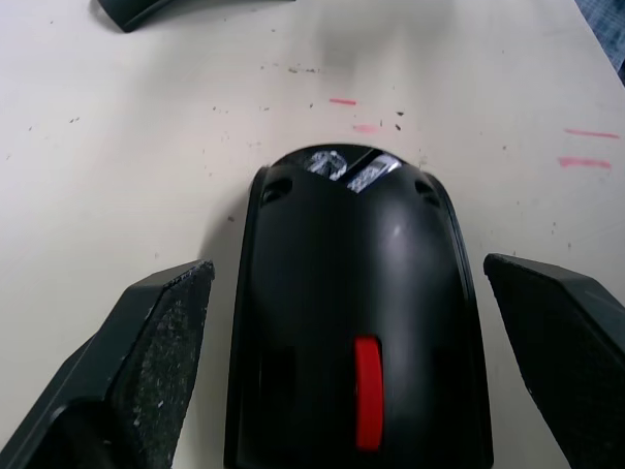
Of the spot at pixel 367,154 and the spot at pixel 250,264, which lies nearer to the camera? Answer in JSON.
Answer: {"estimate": "spot at pixel 250,264"}
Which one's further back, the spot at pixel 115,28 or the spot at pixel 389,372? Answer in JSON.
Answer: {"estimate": "spot at pixel 115,28"}
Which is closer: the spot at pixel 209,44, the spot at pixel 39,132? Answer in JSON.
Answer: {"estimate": "spot at pixel 39,132"}
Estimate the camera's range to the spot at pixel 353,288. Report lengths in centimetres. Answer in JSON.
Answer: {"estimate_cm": 9.4}
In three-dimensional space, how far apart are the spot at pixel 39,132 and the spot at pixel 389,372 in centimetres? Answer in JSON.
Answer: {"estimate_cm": 15.7}
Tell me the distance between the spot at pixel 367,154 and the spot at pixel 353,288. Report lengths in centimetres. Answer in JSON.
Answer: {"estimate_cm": 5.2}
